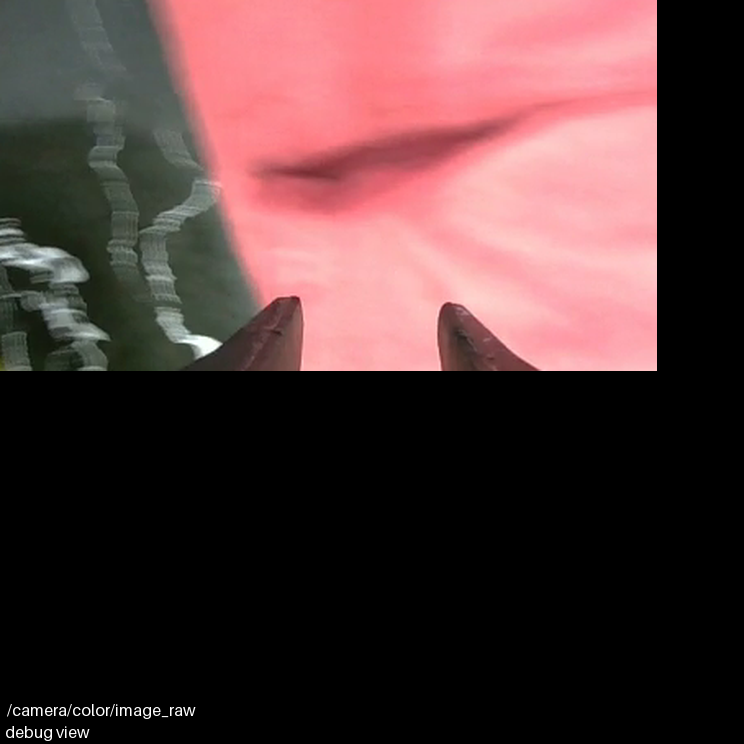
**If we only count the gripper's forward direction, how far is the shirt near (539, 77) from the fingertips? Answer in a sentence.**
To be level with the shirt near (539, 77), the gripper must still advance 71 mm.

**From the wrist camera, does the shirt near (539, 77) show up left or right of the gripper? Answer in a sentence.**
Relative to the end effector, the shirt near (539, 77) falls on the right.

